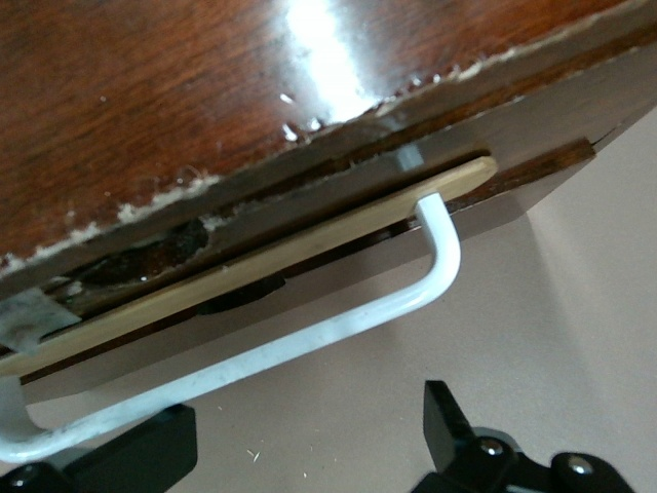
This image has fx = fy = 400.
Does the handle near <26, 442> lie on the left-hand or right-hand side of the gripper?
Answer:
left
